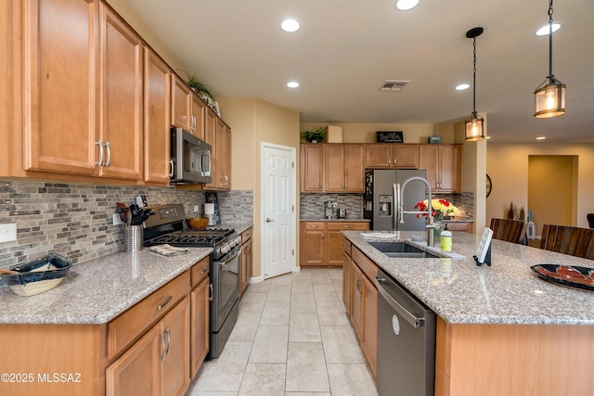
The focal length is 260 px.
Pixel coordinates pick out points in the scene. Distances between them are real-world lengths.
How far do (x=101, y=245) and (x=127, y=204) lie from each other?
1.33 feet

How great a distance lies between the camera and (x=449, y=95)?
12.0 ft

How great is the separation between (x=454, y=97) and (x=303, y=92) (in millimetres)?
2193

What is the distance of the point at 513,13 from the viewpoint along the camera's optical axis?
200cm

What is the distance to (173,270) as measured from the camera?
140cm

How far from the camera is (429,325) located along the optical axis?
1.02 meters

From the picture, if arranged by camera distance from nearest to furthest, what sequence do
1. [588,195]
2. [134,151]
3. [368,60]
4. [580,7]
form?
[134,151] < [580,7] < [368,60] < [588,195]

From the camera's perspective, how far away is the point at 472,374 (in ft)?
3.04

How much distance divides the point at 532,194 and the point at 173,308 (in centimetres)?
962

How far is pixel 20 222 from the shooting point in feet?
4.01

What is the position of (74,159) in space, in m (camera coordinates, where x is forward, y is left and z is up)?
(1.10, 0.94, 0.16)

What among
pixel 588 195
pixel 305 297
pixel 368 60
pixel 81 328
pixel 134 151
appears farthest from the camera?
pixel 588 195

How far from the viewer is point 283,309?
2.93 m

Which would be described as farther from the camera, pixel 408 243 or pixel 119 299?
pixel 408 243

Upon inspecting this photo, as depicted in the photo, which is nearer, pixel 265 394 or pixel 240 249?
pixel 265 394

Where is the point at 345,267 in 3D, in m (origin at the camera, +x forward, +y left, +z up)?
(2.75, -0.52, -0.74)

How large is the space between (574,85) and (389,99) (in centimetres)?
222

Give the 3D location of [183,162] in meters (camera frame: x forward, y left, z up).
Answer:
(2.04, 0.89, 0.28)

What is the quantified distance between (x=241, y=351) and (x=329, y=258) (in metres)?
2.64

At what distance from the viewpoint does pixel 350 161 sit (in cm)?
479

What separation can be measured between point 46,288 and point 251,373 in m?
1.40

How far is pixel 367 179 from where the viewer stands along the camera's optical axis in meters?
4.74

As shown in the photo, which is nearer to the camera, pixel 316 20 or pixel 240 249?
pixel 316 20
